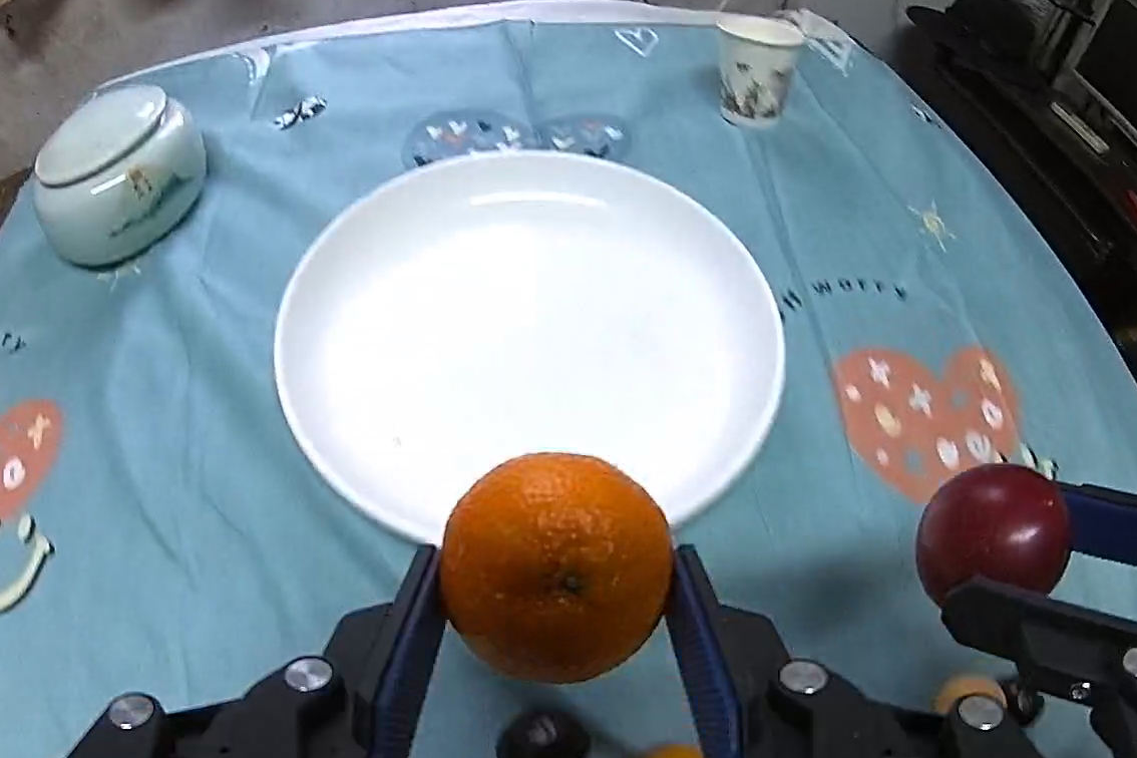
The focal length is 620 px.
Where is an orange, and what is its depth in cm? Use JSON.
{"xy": [555, 545], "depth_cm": 10.2}
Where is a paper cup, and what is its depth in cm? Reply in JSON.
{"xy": [762, 48], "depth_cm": 39.6}
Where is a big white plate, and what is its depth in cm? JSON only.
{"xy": [489, 310], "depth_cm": 33.0}
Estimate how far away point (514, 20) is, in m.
0.510
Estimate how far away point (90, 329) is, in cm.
30.8
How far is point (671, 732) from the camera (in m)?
0.226
